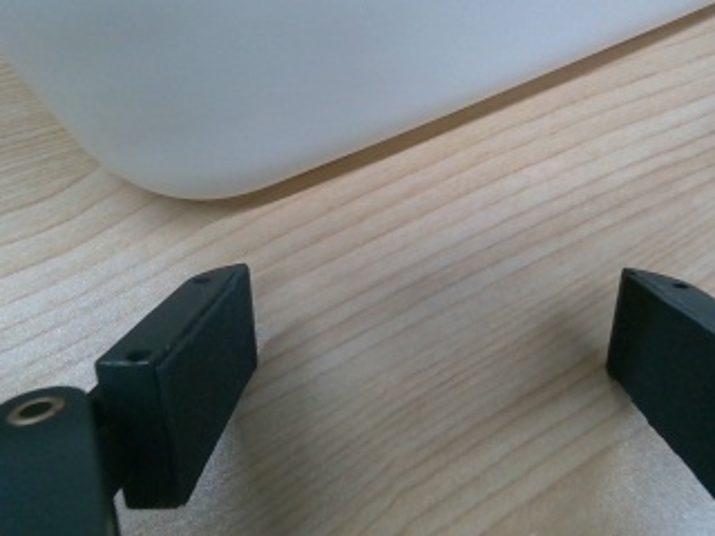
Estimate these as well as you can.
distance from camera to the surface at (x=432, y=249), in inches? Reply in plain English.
From where the picture was taken, the surface at (x=432, y=249) is about 4.7in away.

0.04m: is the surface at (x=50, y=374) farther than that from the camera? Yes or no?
Yes

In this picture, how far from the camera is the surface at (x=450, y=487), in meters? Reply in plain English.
The surface at (x=450, y=487) is at a depth of 0.095m.

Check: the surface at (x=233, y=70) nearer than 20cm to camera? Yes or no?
Yes

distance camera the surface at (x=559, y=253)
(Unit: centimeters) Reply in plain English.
The distance from the camera to the surface at (x=559, y=253) is 11.7cm.

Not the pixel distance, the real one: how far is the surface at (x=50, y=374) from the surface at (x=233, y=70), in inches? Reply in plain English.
The estimated distance from the surface at (x=233, y=70) to the surface at (x=50, y=374) is 3.0in.

